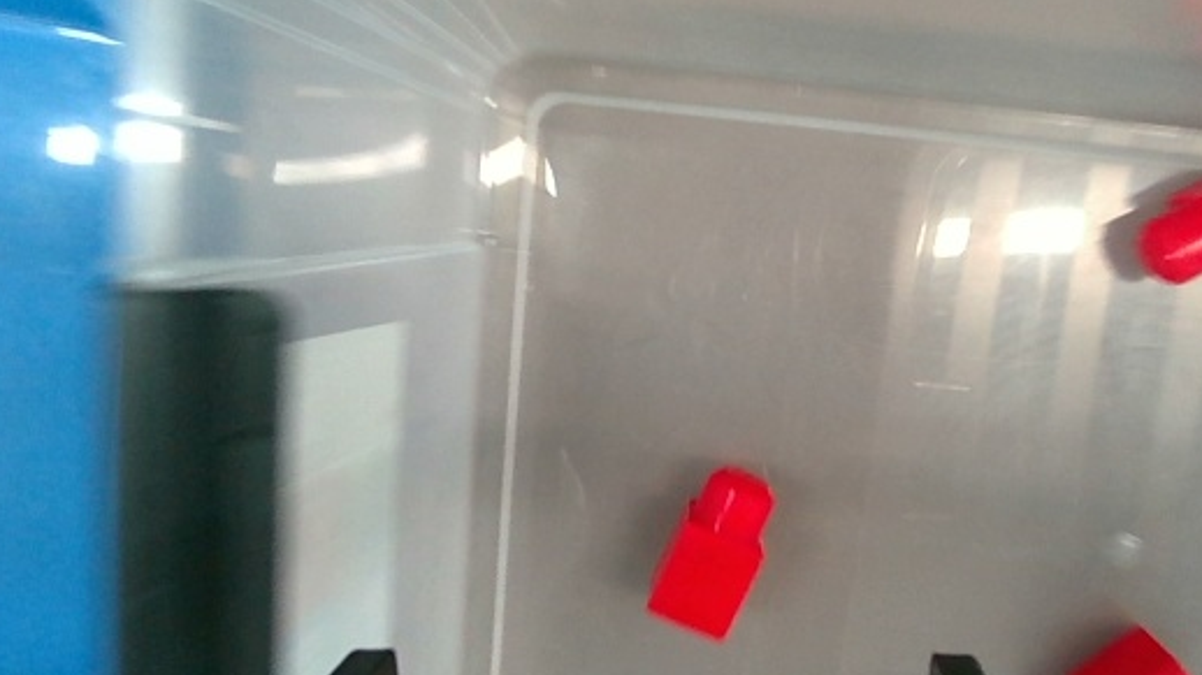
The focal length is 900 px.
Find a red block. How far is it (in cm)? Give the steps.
Pixel: (713, 550)
Opposite edges: (681, 628), (752, 474)
Size in the image = √((752 - 681)² + (628 - 474)²) = 170 px
Actual size ≈ 6.1 cm
Distance = focal length · actual size / size in the image = 900 · 6.1 / 170 = 32.3 cm
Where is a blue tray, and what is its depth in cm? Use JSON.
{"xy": [29, 381], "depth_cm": 35.1}
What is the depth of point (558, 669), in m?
0.370
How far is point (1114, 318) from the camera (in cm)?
34.7
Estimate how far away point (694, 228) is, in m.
0.341
